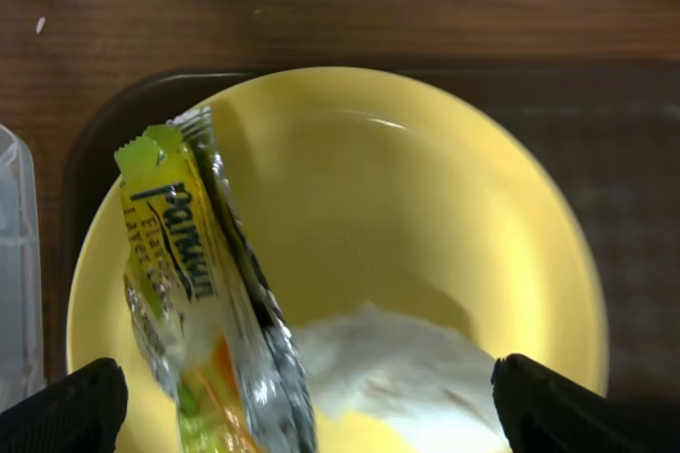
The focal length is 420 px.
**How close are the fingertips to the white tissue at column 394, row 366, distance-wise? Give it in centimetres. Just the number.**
5.0

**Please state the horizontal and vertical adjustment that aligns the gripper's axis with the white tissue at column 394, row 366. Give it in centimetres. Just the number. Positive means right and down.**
(2.9, 2.6)

